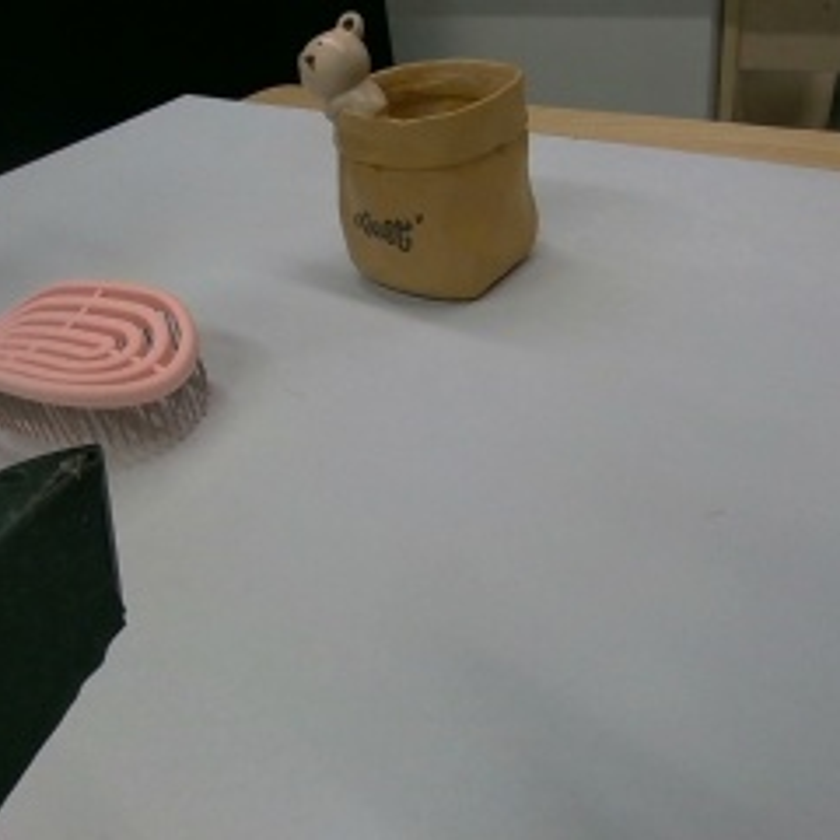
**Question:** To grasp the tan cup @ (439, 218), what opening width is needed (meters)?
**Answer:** ~0.076 meters

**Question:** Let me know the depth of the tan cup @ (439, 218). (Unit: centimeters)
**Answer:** ~29.1 centimeters

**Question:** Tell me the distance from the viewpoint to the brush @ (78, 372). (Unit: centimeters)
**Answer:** ~26.3 centimeters

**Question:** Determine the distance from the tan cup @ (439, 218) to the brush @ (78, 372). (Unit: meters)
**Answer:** ~0.142 meters

